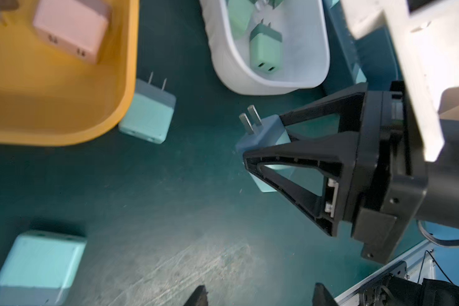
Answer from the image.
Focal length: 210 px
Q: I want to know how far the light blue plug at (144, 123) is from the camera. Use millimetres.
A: 190 millimetres
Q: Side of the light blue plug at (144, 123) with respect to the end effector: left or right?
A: Left
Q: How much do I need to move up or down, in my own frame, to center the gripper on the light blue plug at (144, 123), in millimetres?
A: Up by 34 millimetres
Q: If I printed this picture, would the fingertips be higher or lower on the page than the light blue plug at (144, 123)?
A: Lower
